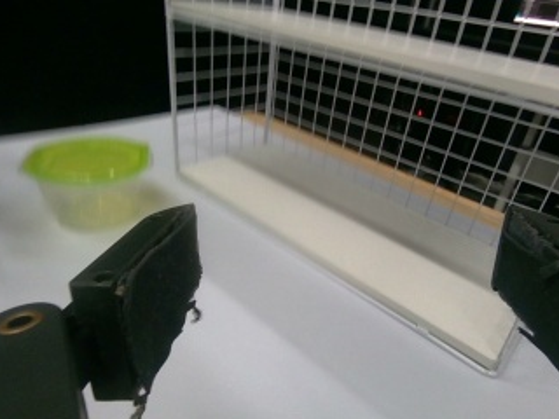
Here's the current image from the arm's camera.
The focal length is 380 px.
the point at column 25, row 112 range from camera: 60.3 centimeters
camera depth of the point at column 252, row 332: 28.7 centimeters
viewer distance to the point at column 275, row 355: 27.1 centimeters
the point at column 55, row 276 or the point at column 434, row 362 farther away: The point at column 55, row 276
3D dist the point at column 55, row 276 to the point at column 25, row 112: 40.1 centimeters
